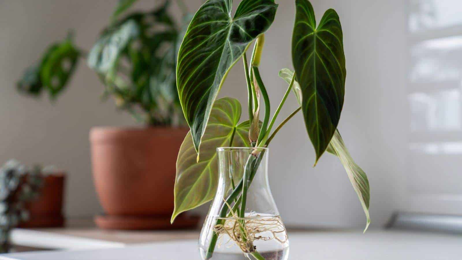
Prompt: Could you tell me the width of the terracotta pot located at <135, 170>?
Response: 0.172 m

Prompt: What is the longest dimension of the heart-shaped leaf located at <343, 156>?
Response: 0.167 m

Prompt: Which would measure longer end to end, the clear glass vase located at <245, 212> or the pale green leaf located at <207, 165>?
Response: The pale green leaf

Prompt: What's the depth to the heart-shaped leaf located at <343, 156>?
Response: 0.770 m

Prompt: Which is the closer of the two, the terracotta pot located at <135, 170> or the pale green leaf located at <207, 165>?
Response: The pale green leaf

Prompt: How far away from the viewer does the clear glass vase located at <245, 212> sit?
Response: 0.770 m

